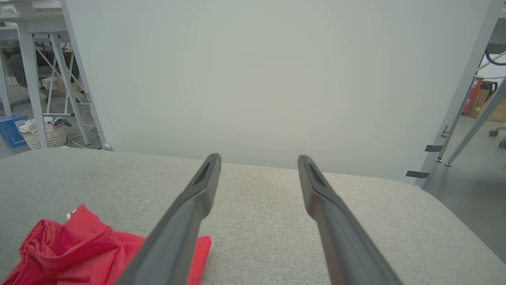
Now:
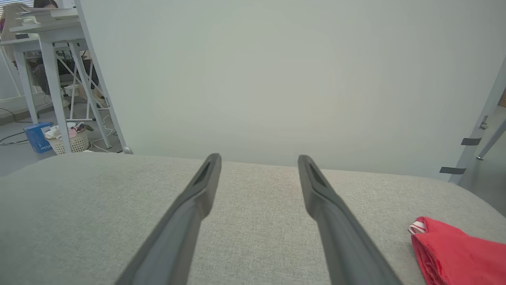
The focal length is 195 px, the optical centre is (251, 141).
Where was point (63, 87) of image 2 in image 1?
[41, 79]
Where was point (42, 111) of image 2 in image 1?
[16, 103]
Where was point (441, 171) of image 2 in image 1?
[407, 174]
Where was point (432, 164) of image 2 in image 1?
[400, 167]
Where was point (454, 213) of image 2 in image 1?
[410, 211]
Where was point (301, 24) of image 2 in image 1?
[283, 33]
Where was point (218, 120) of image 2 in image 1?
[201, 120]
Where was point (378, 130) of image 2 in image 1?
[351, 135]
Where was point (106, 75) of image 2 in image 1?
[88, 70]
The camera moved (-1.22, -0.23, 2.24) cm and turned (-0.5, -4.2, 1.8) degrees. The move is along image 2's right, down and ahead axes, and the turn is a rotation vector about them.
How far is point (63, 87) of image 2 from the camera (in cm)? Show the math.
Match in image 1: (41, 79)
Lens distortion: too large to triangulate
Depth ≈ 234.9 cm
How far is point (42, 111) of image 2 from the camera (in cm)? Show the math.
Match in image 1: (16, 103)
Lens distortion: too large to triangulate
Depth ≈ 231.3 cm
